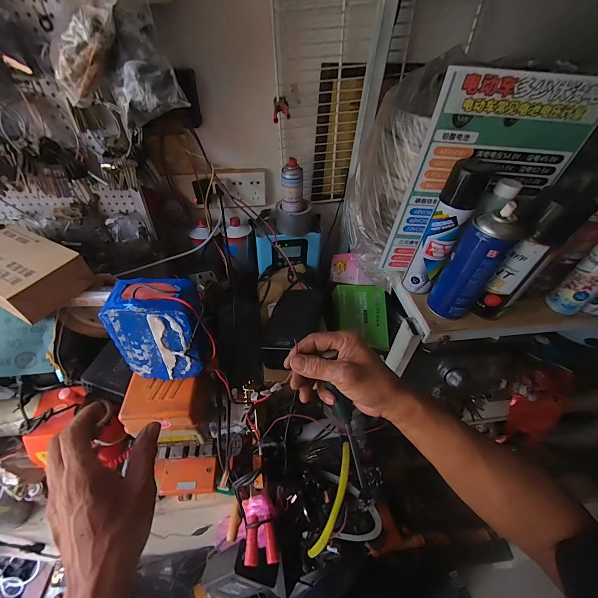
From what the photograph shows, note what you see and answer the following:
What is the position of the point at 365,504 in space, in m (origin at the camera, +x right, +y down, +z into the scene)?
(0.142, 0.454, 0.625)

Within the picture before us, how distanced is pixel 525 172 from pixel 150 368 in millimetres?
629

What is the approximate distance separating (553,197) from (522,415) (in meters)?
0.67

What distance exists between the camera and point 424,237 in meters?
0.48

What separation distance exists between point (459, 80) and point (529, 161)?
163 mm

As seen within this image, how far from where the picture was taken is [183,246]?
826 millimetres

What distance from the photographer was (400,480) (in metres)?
1.16

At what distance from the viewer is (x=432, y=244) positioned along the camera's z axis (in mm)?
472

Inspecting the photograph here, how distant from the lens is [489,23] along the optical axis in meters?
0.64

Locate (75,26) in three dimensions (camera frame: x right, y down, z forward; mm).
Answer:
(-293, -353, 392)

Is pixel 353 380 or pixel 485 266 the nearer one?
pixel 353 380

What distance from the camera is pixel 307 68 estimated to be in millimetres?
670

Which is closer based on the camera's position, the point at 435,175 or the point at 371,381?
the point at 371,381

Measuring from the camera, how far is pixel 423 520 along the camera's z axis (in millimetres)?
1104

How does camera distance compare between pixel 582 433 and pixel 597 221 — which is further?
pixel 582 433

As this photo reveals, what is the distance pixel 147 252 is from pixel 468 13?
0.86 meters

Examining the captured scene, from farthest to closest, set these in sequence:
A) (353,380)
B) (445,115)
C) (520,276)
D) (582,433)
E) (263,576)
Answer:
(582,433) → (263,576) → (520,276) → (445,115) → (353,380)

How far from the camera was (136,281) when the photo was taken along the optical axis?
408mm

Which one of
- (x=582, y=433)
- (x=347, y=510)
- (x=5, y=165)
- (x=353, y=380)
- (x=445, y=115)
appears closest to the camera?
(x=353, y=380)

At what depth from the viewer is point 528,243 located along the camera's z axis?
413 millimetres

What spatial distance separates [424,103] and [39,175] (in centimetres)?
64.5

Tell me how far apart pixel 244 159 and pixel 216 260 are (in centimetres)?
26.0

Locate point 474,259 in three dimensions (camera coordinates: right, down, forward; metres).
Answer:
(0.242, -0.053, 0.423)
